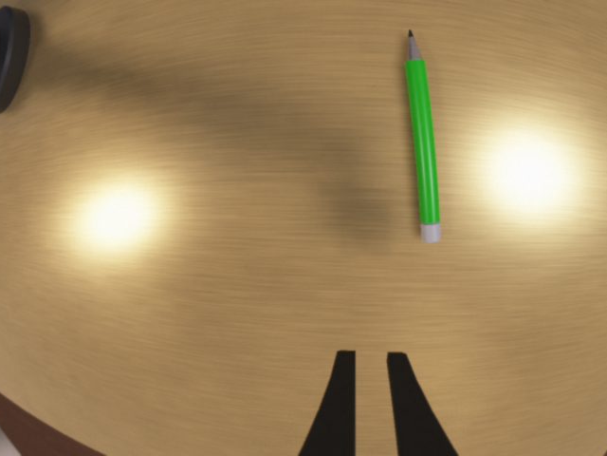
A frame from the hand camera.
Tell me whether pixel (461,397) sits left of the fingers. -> No
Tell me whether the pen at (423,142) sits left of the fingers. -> No
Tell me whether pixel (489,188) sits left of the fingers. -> No
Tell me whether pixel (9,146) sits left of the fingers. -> Yes
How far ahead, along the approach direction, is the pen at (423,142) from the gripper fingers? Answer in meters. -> 0.046 m
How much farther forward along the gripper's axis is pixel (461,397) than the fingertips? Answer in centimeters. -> 6.1 cm
